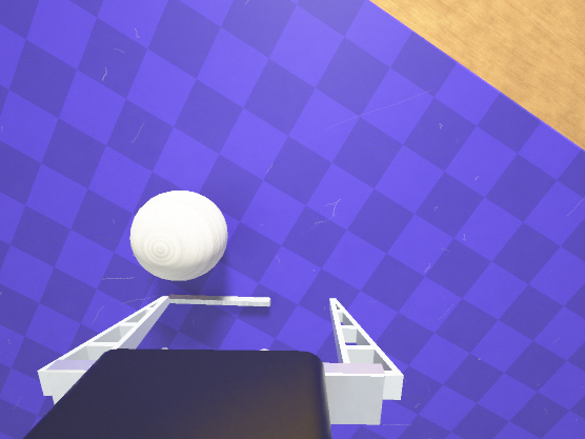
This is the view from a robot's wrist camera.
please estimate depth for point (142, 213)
That's 16.7 centimetres.

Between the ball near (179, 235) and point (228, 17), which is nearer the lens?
The ball near (179, 235).

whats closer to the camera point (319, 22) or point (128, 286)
I'd say point (319, 22).

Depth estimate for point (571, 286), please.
Close to 21.4 centimetres.

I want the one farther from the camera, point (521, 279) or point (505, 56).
Point (505, 56) is further away.

